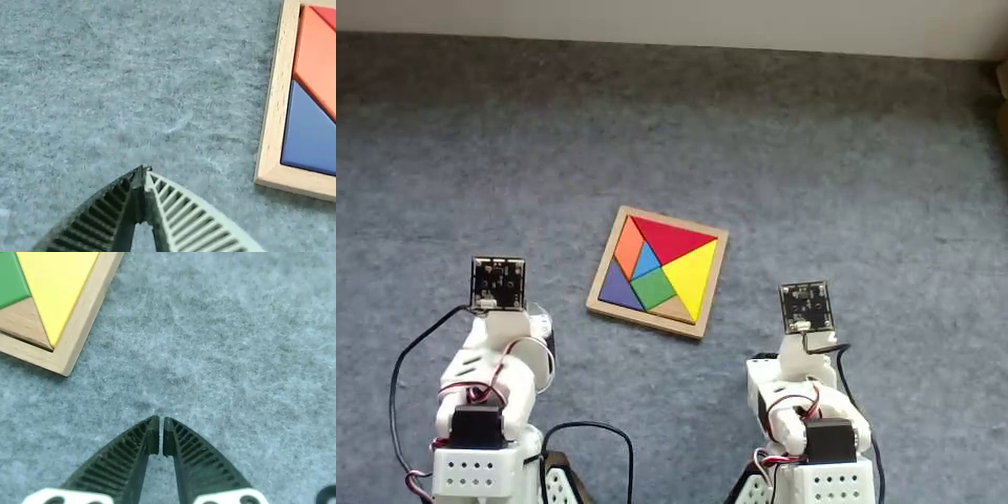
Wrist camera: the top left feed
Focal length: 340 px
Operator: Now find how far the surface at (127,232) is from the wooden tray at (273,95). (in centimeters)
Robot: 10.8 cm
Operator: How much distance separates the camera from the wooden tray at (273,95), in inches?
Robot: 7.0 in
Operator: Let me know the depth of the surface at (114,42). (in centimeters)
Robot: 20.2 cm
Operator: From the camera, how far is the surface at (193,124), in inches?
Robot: 7.0 in
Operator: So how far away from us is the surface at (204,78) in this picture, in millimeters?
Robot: 190 mm
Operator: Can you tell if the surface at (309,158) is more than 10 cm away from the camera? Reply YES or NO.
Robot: YES
